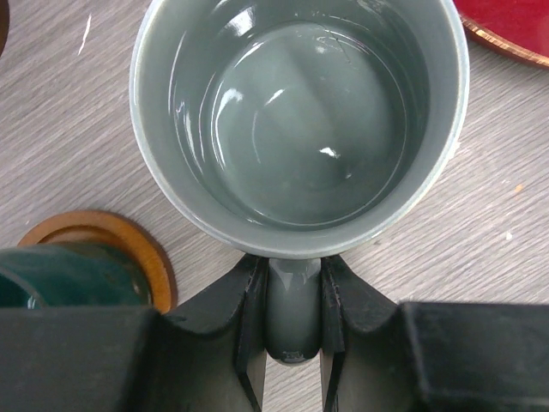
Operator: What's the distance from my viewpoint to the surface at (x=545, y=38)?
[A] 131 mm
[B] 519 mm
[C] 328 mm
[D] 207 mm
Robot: D
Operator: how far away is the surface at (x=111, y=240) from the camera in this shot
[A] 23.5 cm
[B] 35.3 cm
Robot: A
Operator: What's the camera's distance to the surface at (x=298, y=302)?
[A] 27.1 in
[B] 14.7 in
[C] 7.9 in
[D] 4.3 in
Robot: D
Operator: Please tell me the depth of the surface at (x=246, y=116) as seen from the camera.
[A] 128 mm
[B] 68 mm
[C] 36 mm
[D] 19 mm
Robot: A
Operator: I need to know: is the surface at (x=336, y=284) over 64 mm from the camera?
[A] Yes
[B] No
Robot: A
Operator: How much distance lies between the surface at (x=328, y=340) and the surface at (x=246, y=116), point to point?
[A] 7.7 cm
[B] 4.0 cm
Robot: A
